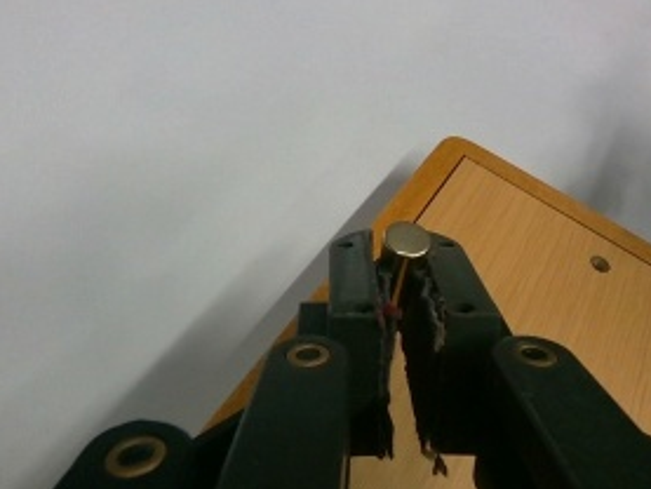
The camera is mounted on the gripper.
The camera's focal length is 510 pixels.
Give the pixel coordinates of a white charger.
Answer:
I don't see any white charger in this image.
